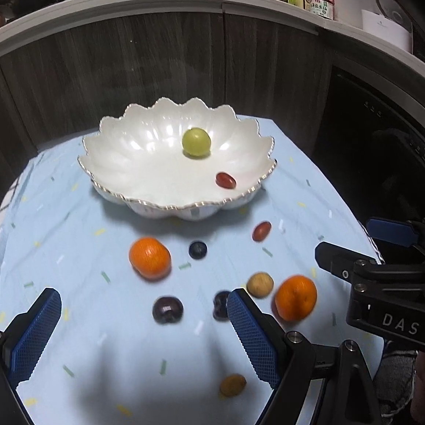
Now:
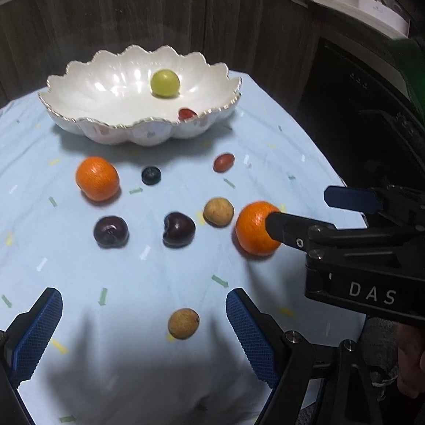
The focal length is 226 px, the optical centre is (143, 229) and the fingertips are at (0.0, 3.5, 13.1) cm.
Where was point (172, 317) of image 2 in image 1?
[224, 381]
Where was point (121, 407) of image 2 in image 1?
out of view
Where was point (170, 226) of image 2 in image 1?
[221, 305]
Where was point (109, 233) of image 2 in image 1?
[167, 314]
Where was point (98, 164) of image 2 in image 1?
[152, 247]
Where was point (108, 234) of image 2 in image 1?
[166, 315]
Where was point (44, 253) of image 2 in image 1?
[103, 329]
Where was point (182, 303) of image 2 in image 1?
[232, 370]
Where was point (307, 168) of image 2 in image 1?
[334, 225]
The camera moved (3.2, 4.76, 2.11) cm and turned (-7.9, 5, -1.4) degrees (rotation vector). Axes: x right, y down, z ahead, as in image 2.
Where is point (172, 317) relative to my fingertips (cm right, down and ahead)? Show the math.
In image 1: (224, 381)
Lens distortion: too large to triangulate
Depth: about 15.5 cm
Right of the camera: about 2.1 cm
Down from the camera: about 6.4 cm
From the fingertips = (right, down, depth) - fingertips = (2.1, 6.4, 15.5) - (0.0, 3.5, 13.1) = (2.1, 2.9, 2.4) cm
Would closing now pinch that exact spot? no
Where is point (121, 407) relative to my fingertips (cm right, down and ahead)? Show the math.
In image 1: out of view, so can't triangulate
Depth: about 12.8 cm
Right of the camera: about -1.6 cm
Down from the camera: about 13.2 cm
From the fingertips = (right, down, depth) - fingertips = (-1.6, 13.2, 12.8) - (0.0, 3.5, 13.1) = (-1.6, 9.7, -0.3) cm
Would closing now pinch that exact spot? no
